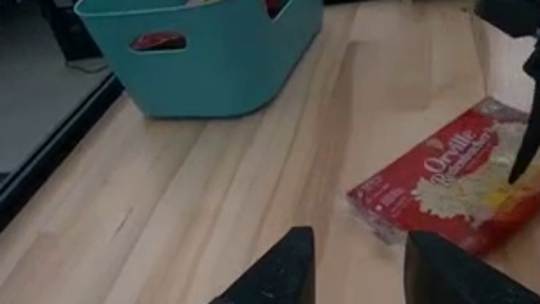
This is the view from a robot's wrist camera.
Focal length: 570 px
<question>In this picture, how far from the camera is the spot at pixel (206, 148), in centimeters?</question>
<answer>51</answer>
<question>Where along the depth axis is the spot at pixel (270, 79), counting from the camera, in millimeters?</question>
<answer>532</answer>
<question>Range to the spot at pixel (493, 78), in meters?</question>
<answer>0.49</answer>
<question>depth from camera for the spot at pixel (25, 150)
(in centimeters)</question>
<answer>240</answer>
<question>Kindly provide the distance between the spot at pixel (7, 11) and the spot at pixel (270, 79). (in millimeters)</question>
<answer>3843</answer>
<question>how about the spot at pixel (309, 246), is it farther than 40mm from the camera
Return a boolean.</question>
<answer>True</answer>
